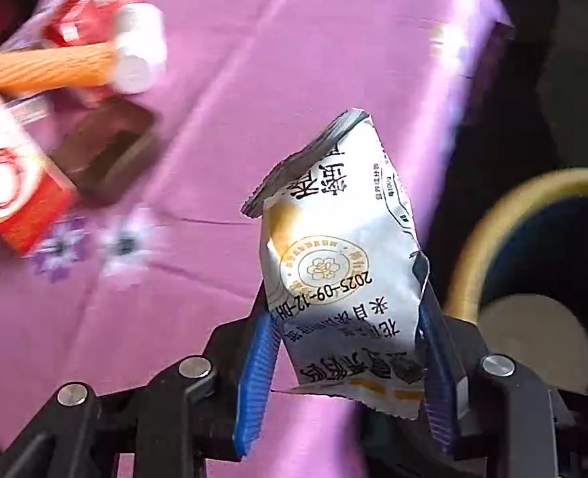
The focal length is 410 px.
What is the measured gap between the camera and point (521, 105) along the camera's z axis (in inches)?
40.03

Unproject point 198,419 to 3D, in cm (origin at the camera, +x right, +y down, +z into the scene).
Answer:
(-1.8, 3.4, 7.2)

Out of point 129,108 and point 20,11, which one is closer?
point 129,108

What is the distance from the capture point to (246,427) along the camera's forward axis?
0.074m

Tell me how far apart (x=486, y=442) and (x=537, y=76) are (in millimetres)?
1240

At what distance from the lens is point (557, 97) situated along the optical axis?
0.856 meters

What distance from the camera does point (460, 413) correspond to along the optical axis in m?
0.069

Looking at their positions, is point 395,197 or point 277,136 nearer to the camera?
point 395,197

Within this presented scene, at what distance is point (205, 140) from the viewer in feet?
0.805

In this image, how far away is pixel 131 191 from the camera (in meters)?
0.237

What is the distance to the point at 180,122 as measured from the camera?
258 mm

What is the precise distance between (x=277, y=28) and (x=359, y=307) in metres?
0.272

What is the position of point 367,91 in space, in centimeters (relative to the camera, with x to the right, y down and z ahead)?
(4.4, -9.1, 24.0)

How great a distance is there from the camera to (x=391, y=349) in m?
0.093

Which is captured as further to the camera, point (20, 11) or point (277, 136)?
point (20, 11)

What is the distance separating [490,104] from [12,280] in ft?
3.881
